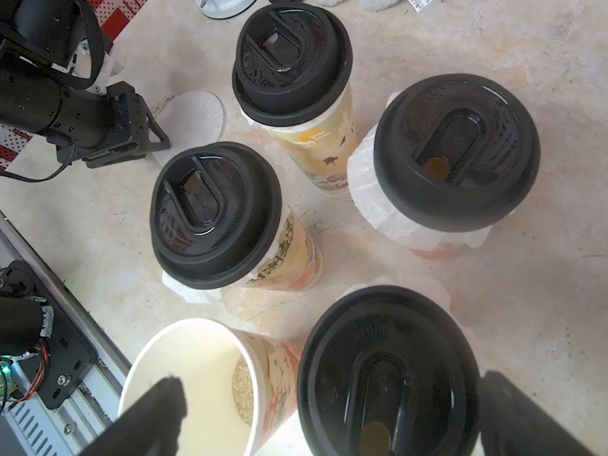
(1) What is the separation between the fingertips and the cup at column 214, row 365? [mm] Reply in plain English.
Solution: The cup at column 214, row 365 sits 203 millimetres from the gripper's fingertips.
(2) What left-right shift would put the TCP in line with the black lid at column 458, row 148? [mm] Reply in plain English.
Solution: The TCP must translate sideways to align with the black lid at column 458, row 148, by 69 millimetres to the right.
(3) In the tool frame, what's the up/down move from the current aim to the black lid at column 458, row 148? [mm] Reply in plain English.
Solution: In the gripper's frame, the black lid at column 458, row 148 sits relative to its pointing line, up or down, at 40 millimetres up.
(4) what is distance of the black lid at column 458, row 148 to the camera
[mm] Reply in plain English.
Solution: The black lid at column 458, row 148 appears at a camera distance of 176 millimetres.
